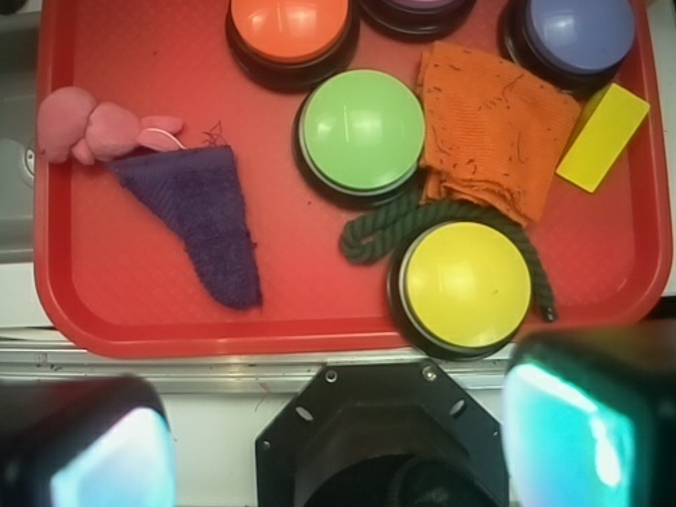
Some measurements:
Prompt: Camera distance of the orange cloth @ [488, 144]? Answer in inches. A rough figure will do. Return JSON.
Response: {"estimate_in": 11}

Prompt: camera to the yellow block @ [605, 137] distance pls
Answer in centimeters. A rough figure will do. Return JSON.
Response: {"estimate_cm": 29}

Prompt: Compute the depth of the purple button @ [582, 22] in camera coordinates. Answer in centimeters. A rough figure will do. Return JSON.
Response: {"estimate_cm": 28}

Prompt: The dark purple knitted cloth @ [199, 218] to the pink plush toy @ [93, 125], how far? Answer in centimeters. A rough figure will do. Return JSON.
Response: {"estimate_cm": 8}

